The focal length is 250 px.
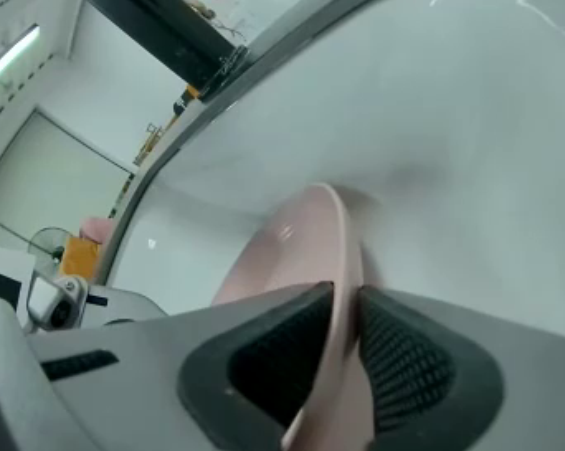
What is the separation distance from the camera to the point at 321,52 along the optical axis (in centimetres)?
11.6

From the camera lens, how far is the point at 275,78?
0.145 meters

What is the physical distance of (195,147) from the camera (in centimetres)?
24.0

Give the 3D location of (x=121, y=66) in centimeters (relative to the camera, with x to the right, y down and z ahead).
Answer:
(-261.1, -221.8, 319.7)

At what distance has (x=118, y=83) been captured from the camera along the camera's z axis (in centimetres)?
349.0

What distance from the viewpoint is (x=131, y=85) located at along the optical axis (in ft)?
11.498

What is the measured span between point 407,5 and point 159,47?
0.194m

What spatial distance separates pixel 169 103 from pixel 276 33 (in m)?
4.440

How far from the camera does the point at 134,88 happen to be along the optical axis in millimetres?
3549

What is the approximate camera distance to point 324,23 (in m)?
0.105

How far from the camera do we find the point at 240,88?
16.6cm

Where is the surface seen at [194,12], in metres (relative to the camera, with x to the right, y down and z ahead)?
(-0.085, -0.169, 0.164)

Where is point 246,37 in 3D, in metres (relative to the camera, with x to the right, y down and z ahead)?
(-0.461, -1.876, 2.153)

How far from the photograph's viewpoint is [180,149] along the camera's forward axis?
0.842ft
